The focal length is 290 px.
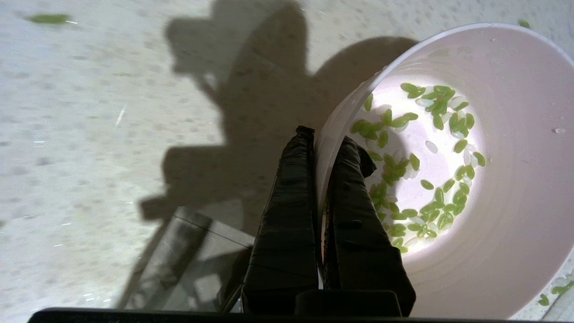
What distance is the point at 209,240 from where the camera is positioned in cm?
18.0

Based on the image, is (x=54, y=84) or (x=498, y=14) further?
(x=498, y=14)

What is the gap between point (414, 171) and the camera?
0.19m

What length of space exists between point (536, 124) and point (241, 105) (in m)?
0.17

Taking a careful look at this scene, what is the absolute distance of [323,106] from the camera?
0.606 feet

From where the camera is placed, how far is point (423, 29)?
0.19 m

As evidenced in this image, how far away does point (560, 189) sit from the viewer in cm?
16.8

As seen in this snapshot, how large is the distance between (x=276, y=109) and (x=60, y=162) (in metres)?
0.12

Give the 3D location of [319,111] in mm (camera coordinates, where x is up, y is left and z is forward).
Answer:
(34, -20, 185)

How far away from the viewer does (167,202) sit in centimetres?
17.1

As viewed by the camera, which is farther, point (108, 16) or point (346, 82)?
point (346, 82)

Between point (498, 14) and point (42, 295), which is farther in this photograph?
point (498, 14)

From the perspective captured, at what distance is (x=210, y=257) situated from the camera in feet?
0.59

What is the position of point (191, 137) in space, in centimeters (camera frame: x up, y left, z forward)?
(1.6, 5.6, 17.0)

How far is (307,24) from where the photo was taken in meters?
0.18

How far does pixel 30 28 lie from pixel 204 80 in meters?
0.09

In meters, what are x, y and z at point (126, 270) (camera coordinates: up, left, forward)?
(-0.062, 0.095, 0.171)

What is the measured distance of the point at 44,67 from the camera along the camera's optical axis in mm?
149

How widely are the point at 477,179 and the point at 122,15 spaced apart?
23.8cm

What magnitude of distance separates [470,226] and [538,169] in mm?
51

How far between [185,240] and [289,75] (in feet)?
0.39
